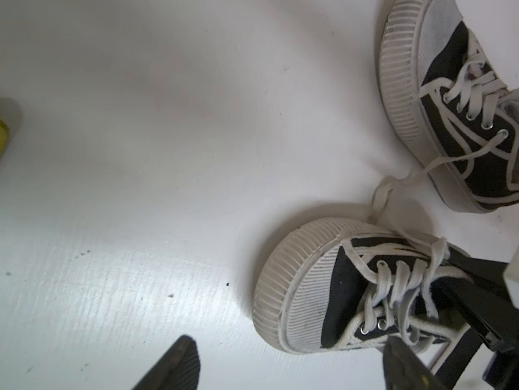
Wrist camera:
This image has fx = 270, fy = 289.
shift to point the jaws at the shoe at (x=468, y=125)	0.16 metres right and 0.03 metres up
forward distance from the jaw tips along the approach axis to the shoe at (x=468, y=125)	0.18 metres
